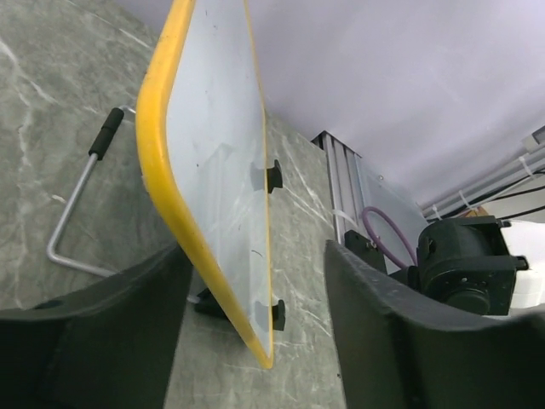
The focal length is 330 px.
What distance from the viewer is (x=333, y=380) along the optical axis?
29.3 cm

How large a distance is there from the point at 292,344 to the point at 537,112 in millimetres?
543

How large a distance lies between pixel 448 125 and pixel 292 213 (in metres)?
0.339

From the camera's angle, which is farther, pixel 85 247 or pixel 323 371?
pixel 323 371

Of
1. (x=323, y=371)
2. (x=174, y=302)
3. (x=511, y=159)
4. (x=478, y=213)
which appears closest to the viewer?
(x=174, y=302)

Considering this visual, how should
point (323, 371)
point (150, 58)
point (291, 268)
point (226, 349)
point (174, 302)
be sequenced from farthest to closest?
point (150, 58) > point (291, 268) > point (323, 371) > point (226, 349) > point (174, 302)

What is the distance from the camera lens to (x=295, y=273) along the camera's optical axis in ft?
1.089

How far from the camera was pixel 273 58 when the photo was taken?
0.451 metres

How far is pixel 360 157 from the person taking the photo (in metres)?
0.588

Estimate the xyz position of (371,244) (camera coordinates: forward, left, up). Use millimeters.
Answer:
(428, -129, -49)

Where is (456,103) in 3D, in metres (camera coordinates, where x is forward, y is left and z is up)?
(0.507, -0.284, 0.158)

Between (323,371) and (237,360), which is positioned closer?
(237,360)

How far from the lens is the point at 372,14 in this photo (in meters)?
0.409

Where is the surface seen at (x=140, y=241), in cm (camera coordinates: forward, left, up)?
(24.1, 9.5, -2.5)

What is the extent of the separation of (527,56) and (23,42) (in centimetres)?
58.6

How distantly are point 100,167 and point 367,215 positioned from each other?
36.5 centimetres

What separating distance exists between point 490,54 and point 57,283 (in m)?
0.556

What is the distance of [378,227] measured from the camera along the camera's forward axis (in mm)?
496

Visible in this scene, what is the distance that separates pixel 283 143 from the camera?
1.464 feet

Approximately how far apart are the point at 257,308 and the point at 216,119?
0.107 metres

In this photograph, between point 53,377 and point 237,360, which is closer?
point 53,377

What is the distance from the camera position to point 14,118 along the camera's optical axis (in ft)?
0.742

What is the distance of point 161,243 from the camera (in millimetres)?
252
